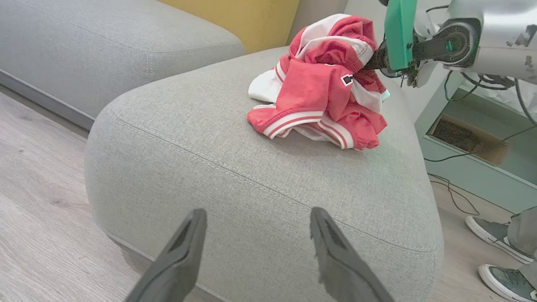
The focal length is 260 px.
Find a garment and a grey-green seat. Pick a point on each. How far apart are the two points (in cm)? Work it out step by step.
Garment: pixel (324, 95), depth ≈ 31.9 cm
Grey-green seat: pixel (179, 156), depth ≈ 34.3 cm
Offset in the image plane ≈ 19.8 cm
Depth offset = 34.3 - 31.9 = 2.4 cm
Straight-line distance = √(offset in the image plane² + depth offset²) = √(19.8² + 2.4²) = 19.9 cm
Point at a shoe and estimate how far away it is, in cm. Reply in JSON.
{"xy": [505, 281], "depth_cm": 77.5}
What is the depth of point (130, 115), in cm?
37.1
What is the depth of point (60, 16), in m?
0.642
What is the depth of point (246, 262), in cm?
35.7
